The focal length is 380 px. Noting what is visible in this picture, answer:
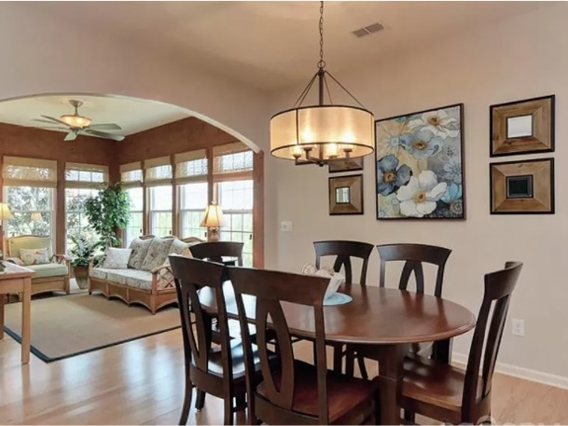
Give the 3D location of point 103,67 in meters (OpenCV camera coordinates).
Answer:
(-1.52, -1.24, 3.31)

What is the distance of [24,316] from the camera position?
3.46 m

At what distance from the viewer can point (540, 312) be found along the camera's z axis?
9.18 ft

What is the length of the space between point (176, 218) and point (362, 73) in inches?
173

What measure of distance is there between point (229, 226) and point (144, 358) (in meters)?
2.79

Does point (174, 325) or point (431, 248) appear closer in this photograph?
point (431, 248)

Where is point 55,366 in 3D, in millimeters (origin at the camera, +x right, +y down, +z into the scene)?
(-1907, 1288, 3280)

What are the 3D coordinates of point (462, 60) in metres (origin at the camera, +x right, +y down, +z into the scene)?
(1.53, -1.31, 3.17)

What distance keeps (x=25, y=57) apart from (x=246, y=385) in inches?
111

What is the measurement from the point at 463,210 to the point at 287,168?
83.7 inches

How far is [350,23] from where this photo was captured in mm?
2998

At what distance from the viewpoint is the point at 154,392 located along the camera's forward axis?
2.76m

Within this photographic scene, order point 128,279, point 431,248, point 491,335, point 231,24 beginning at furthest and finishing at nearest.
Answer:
1. point 128,279
2. point 231,24
3. point 431,248
4. point 491,335

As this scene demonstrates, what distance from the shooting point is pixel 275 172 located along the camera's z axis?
187 inches

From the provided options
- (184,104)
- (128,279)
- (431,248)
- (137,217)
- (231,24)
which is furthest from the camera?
(137,217)

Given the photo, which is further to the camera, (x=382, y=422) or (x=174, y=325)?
(x=174, y=325)

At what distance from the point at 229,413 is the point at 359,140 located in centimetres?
161

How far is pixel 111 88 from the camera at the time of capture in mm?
3336

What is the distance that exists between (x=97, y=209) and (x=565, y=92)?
7621mm

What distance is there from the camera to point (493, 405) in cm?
244

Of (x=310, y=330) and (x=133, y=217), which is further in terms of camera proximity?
(x=133, y=217)

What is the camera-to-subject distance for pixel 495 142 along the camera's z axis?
117 inches

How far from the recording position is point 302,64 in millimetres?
3866
